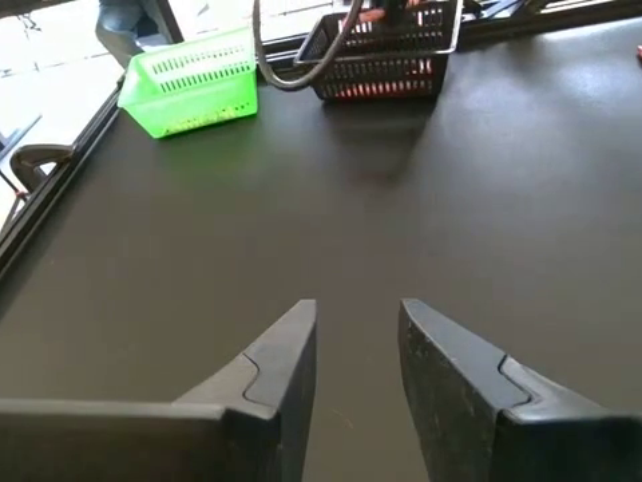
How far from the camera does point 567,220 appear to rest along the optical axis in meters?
0.303

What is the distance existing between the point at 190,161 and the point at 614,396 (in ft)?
1.301

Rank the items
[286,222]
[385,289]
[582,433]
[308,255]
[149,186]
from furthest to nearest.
[149,186], [286,222], [308,255], [385,289], [582,433]

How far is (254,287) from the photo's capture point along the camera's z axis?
1.028 feet

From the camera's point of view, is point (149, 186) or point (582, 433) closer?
point (582, 433)

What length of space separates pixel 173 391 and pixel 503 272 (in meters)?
0.224

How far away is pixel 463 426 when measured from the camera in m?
0.065

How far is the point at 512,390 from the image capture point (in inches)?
2.43

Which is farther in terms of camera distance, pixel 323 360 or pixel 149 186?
pixel 149 186

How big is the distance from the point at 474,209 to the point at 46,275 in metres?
0.358

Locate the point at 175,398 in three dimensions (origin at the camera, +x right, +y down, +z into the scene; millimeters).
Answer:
(-90, 97, 263)

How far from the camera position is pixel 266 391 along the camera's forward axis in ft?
0.204

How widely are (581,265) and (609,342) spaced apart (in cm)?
5.4

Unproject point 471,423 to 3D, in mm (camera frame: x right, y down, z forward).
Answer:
(21, 26, 62)

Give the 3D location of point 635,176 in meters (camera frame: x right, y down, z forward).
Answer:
(0.227, -0.047, 0.319)

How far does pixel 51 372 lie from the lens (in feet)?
0.960

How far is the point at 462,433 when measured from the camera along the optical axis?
66mm

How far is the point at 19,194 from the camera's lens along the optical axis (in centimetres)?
205.6

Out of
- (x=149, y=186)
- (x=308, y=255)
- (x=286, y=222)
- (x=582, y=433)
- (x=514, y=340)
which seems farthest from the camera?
(x=149, y=186)

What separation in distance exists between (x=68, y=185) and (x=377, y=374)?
39.4 centimetres

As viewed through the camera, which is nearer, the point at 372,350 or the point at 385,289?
the point at 372,350

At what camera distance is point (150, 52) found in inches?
20.42

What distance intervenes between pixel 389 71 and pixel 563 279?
0.252 meters
